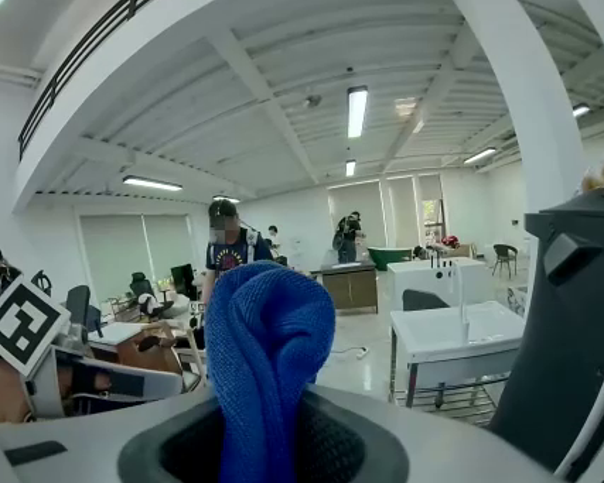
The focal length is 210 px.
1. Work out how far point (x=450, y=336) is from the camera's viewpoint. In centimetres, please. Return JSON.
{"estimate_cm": 83.4}
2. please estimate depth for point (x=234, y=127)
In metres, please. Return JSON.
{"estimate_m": 2.676}
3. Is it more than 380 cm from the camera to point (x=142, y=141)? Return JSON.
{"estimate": false}
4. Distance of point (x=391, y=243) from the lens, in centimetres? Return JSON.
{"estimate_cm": 502.0}
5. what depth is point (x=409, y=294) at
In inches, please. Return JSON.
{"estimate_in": 60.0}
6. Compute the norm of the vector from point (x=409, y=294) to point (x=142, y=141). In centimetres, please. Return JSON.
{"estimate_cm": 341.1}
